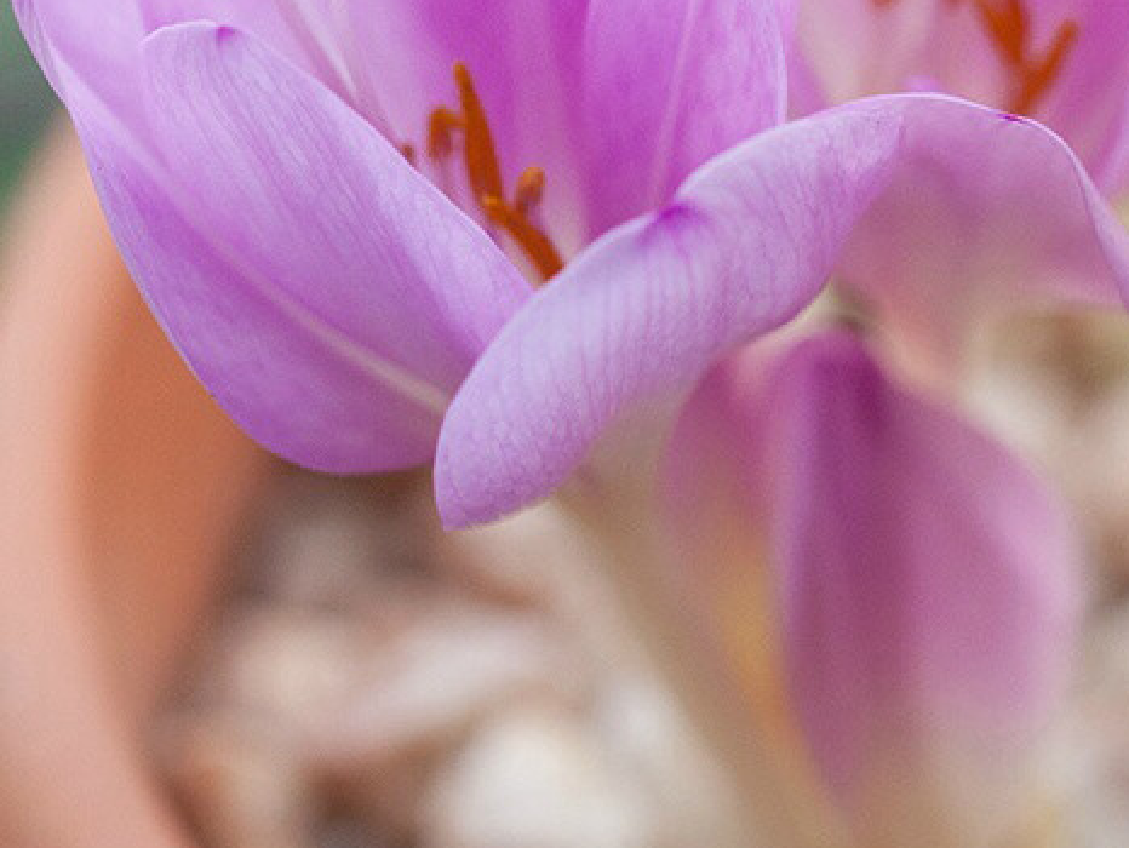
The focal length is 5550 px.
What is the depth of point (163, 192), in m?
0.189
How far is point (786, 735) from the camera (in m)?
0.236
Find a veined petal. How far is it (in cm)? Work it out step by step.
Pixel: (774, 265)
Opposite edges: (449, 410), (1074, 165)
Size in the image = √((1074 − 449)² + (410 − 165)²) = 671 px
True size ≈ 2.3 cm
Distance = focal length × true size ÷ size in the image = 5550 × 2.3 ÷ 671 = 19.0 cm
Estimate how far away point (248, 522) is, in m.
0.294
